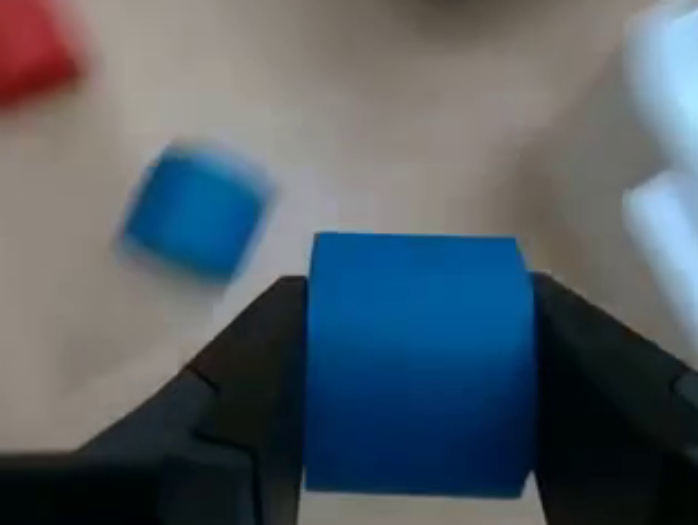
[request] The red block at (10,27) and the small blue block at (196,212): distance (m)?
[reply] My estimate is 0.076 metres.
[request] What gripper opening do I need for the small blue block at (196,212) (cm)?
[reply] My estimate is 3.5 centimetres.
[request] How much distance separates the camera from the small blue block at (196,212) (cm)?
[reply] Depth: 20.1 centimetres.
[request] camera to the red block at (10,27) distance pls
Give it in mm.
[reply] About 205 millimetres.
